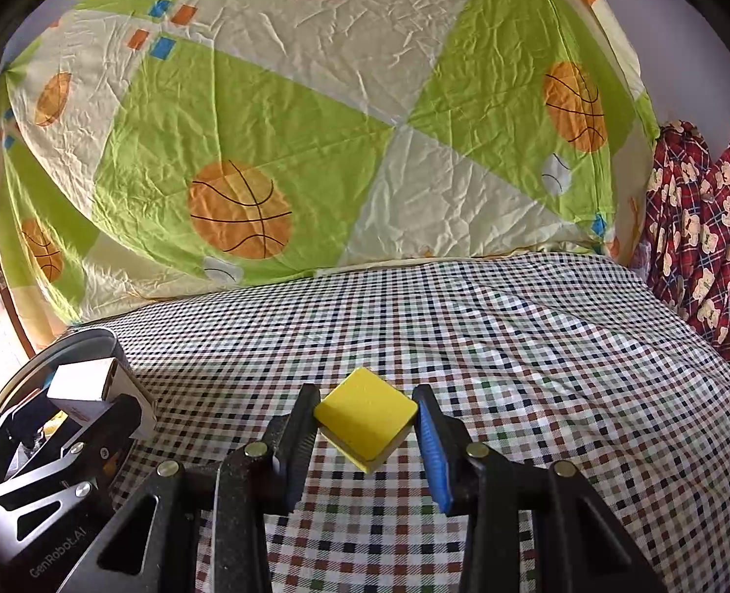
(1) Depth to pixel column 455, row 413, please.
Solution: About 198 mm
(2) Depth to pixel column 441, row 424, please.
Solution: About 85 mm
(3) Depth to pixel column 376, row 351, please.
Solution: About 277 mm
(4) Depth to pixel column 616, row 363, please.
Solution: About 202 mm
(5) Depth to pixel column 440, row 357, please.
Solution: About 255 mm
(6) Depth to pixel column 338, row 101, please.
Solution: About 336 mm
